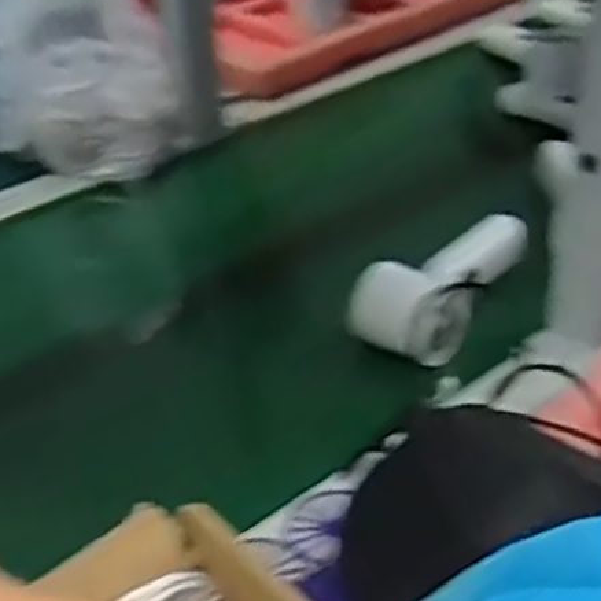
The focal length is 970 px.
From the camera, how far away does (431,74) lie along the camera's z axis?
1213 mm

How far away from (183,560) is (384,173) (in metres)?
0.947

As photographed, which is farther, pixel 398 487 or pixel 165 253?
pixel 165 253

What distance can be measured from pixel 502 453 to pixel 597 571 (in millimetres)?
171

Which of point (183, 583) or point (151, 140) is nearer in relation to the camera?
point (183, 583)

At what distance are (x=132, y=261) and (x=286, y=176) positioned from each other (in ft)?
1.294

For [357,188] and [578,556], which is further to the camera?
[357,188]

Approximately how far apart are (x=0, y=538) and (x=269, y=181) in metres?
0.583

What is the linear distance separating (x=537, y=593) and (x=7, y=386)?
2.803 feet

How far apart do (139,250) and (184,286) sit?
2.33 inches

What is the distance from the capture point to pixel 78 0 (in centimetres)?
83.4

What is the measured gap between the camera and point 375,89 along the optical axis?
125.8 cm

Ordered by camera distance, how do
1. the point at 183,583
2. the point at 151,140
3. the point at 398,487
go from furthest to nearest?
the point at 151,140
the point at 398,487
the point at 183,583

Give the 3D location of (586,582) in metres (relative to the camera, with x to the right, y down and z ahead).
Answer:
(0.076, 0.075, 0.257)

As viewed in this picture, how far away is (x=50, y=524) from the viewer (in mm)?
1073

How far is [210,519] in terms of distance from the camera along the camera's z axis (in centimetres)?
39.5

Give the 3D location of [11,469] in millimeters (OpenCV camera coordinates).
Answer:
(-314, 184, 1052)

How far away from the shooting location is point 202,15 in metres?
0.821

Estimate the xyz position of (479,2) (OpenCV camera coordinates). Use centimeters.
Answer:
(18.8, -31.4, 103.2)

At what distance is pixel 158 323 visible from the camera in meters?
1.026

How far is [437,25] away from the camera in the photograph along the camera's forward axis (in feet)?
3.339

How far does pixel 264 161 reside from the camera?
1.324 meters

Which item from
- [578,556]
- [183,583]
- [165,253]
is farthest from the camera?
[165,253]
